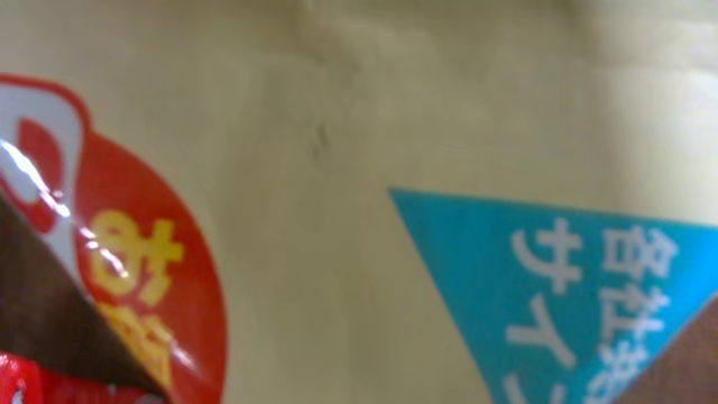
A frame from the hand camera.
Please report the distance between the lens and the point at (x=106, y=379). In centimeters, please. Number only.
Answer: 25.3
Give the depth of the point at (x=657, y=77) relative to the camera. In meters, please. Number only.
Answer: 0.192
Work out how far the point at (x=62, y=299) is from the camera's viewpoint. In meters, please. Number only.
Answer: 0.291
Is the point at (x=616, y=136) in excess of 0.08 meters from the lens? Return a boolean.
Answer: True
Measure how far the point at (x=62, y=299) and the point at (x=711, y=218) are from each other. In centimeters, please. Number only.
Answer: 42.8
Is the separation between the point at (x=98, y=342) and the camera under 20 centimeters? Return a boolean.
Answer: False
